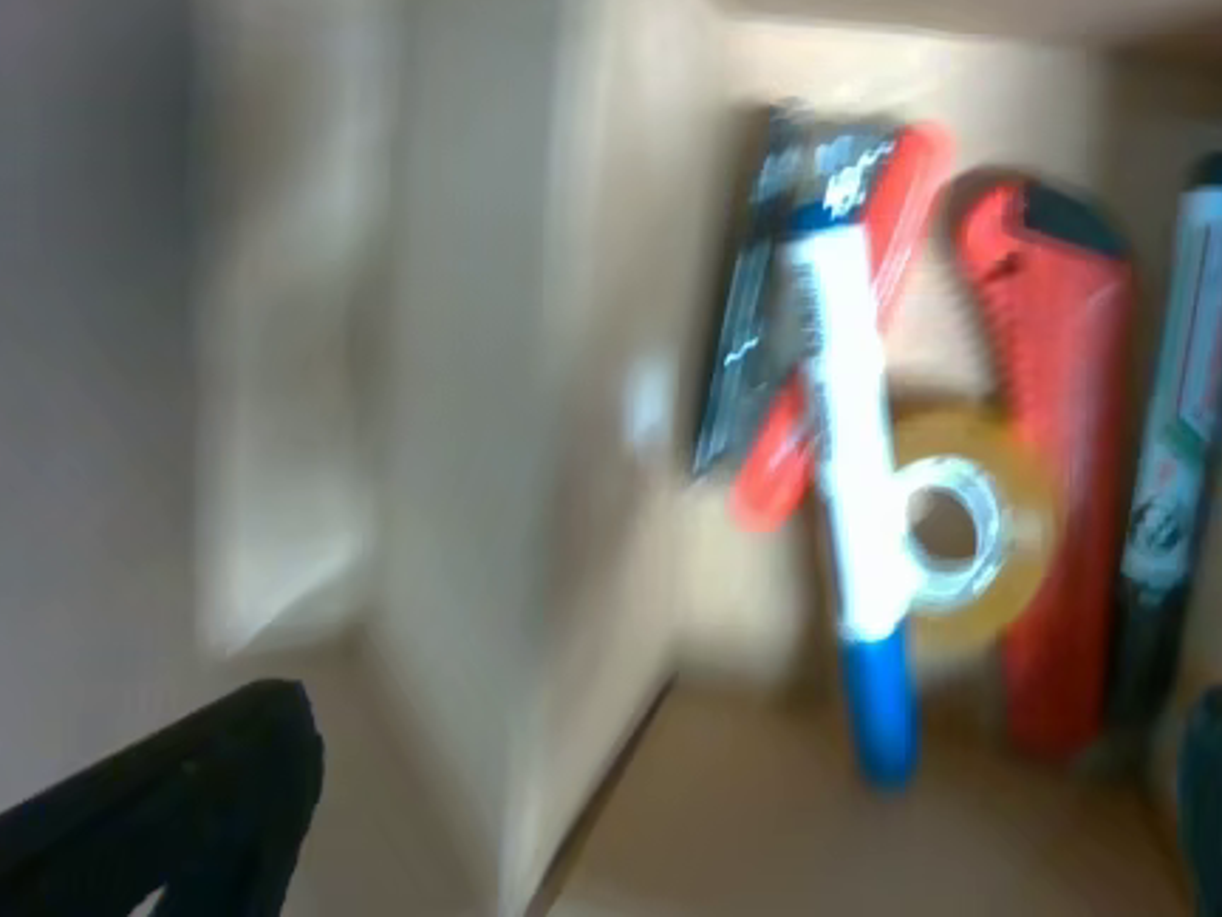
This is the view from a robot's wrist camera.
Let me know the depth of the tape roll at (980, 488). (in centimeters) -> It's about 22.6 centimeters away.
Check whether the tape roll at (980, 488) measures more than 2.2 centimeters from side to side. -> Yes.
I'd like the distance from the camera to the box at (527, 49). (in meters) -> Approximately 0.162 meters.
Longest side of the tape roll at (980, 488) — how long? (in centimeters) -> 5.9 centimeters or so.
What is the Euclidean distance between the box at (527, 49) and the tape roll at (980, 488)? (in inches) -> 5.6 inches
